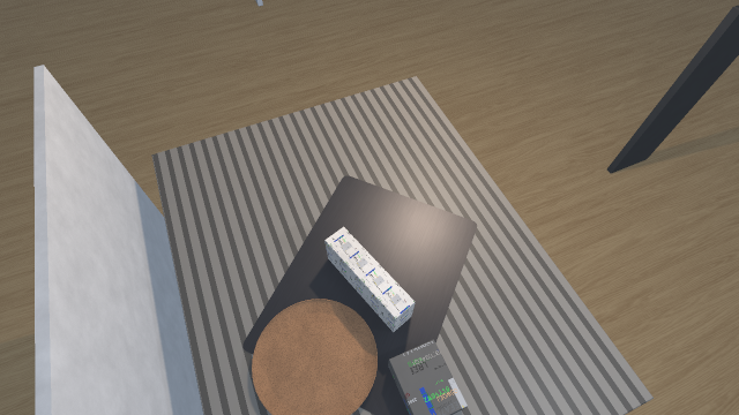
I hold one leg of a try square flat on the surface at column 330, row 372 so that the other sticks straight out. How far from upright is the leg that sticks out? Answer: 0°
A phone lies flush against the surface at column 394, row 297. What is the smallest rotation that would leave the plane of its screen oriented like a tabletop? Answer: 0°
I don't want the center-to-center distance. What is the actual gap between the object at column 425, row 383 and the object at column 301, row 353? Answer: 23 mm
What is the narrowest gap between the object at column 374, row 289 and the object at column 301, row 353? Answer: 36 mm
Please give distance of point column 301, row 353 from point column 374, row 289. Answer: 216 mm
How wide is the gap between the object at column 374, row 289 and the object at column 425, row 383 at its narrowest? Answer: 60 mm
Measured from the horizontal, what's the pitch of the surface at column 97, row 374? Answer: 90°
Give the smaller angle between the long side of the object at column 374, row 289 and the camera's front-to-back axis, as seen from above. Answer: 41°
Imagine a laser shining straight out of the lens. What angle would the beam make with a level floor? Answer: 57°
